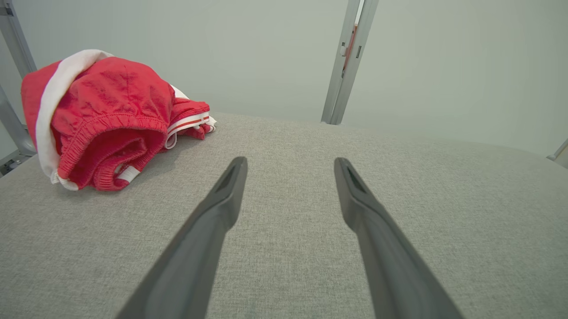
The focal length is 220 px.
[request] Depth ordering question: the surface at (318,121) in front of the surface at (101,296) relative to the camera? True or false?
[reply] False.
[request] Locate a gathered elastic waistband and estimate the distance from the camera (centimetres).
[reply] (111,121), 20.2 centimetres
